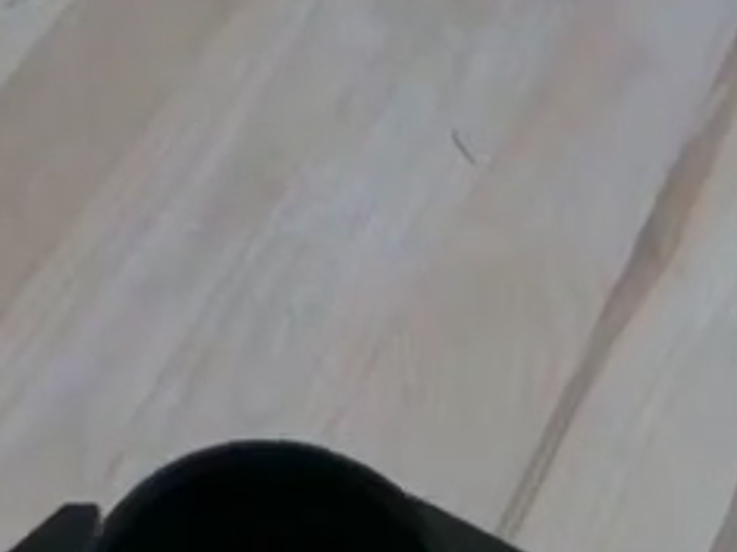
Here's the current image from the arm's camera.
Input: dist pixel (x=108, y=32) to pixel (x=475, y=434) in mm? Number only.
Output: 168
Input: Estimate the camera's range to pixel (x=475, y=434). Report lengths in mm. Number only.
Output: 272
Input: the camera and pixel (x=660, y=403) less than 660 mm apart? Yes or no?
Output: Yes
Input: Report the depth value at pixel (x=406, y=456). Report lengths in mm. Number only.
Output: 266
Input: Next: pixel (x=39, y=48) or pixel (x=98, y=359), which is closer to the camera?
Output: pixel (x=98, y=359)
Input: Could you check if pixel (x=108, y=32) is closer to the camera than 530 mm? Yes or no?
Output: Yes
Input: camera to pixel (x=136, y=155) distance pls
Report lengths in mm. Number only.
Output: 299
